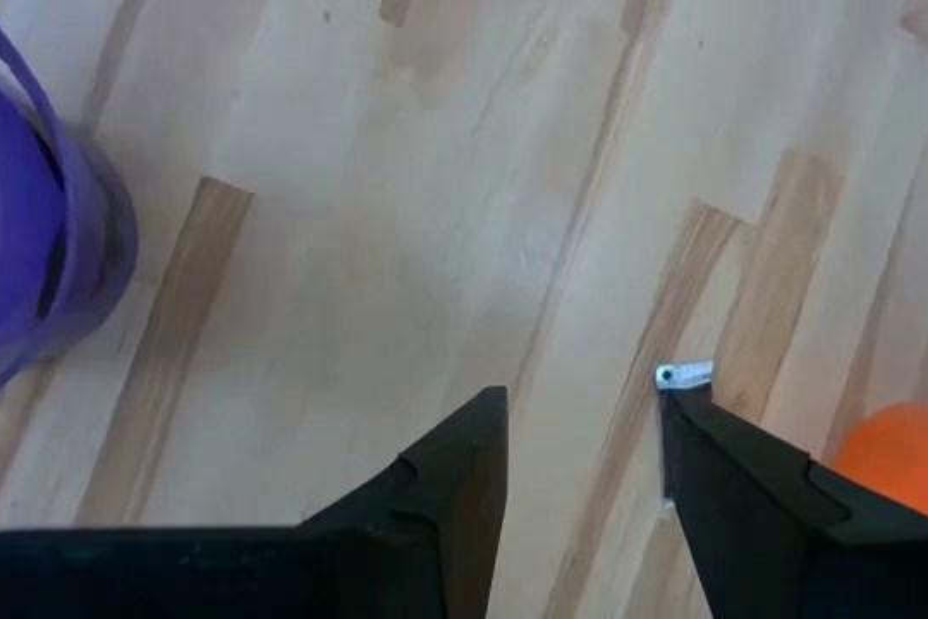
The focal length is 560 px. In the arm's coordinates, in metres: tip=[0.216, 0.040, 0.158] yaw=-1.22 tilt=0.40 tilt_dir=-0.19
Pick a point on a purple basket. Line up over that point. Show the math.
Purple basket: at (57, 203)
Going straight down, the gripper lands at: (487, 350)
Offset right in the image ≈ -0.138 m
Offset up in the image ≈ 0.053 m
Image right, in the arm's axes = (cos(yaw), sin(yaw)) = (cos(-1.22), sin(-1.22)) = (0.344, -0.939)
Image up, in the arm's axes = (-sin(yaw), cos(yaw)) = (0.939, 0.344)
Move = offset right × image right + offset up × image up = -0.138 × (0.344, -0.939) + 0.053 × (0.939, 0.344) = (0.002, 0.148) m
Target = tip + move = (0.216, 0.040) + (0.002, 0.148) = (0.218, 0.188) m
Distance to move = √(0.002² + 0.148²) = 0.148 m
Lined up before the move (within 0.02 m)? 0.148 ≥ 0.02, so no
